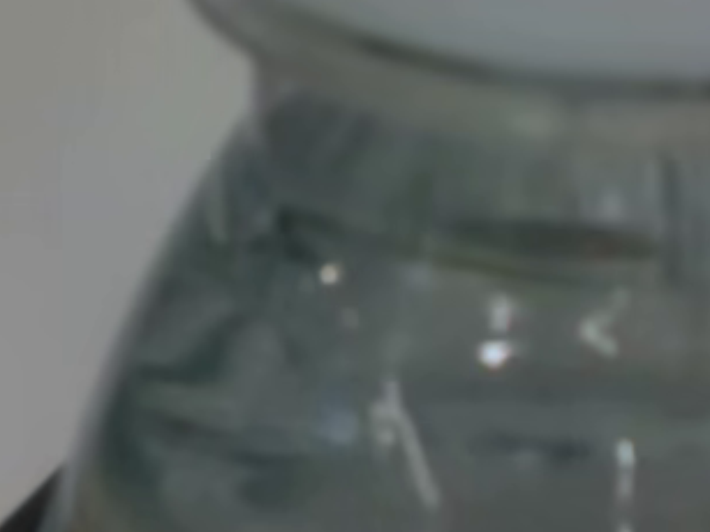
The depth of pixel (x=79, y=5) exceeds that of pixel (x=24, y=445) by 86 millimeters.
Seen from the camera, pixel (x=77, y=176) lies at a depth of 313 millimeters.
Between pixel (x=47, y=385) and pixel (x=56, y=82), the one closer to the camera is pixel (x=47, y=385).
